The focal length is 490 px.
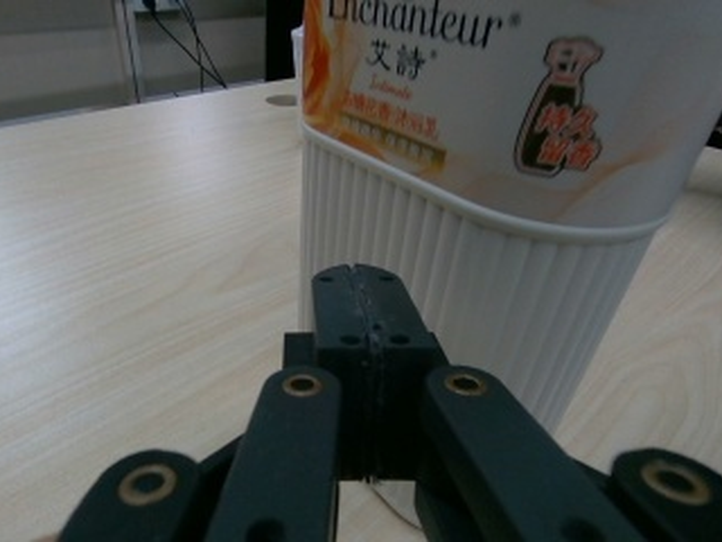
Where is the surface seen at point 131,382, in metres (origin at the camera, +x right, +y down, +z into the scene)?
(-0.098, 0.048, 0.202)

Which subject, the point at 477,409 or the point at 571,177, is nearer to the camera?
the point at 477,409

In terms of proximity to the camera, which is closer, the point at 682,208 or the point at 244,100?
the point at 682,208

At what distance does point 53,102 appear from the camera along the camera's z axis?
1.442 m

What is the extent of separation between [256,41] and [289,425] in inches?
80.17

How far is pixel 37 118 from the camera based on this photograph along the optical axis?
56.24 inches

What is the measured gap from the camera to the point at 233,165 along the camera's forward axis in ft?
1.340

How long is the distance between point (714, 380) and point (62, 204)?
0.395 m

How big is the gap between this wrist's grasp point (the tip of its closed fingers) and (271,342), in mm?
129

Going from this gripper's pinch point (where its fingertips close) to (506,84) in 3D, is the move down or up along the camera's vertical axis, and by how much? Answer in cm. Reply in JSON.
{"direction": "up", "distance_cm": 4.7}

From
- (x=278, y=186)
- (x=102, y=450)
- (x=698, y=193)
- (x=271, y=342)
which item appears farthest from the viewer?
(x=698, y=193)

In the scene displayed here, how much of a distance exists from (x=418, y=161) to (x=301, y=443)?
3.45 inches

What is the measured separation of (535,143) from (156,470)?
0.097 m

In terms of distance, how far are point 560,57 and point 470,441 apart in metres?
0.079

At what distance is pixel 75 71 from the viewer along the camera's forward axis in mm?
1450

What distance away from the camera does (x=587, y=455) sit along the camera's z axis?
19.8 cm

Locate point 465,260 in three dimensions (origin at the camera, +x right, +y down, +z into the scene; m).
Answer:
(0.026, -0.003, 0.129)

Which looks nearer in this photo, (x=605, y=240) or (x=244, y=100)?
(x=605, y=240)

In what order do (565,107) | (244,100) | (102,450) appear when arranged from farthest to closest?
(244,100) > (102,450) > (565,107)

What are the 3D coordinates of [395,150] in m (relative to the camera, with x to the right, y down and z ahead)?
(0.009, -0.032, 0.132)

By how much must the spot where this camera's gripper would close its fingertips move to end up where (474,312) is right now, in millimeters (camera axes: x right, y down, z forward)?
(32, 3, 21)

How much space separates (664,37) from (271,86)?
600 millimetres

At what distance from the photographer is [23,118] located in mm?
1401

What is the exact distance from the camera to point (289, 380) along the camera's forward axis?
2.85 inches

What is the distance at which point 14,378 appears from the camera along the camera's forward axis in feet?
0.640

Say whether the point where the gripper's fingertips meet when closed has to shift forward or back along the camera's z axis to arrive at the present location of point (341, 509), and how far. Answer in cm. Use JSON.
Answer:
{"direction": "forward", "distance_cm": 5.3}

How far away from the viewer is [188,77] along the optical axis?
171.8 centimetres
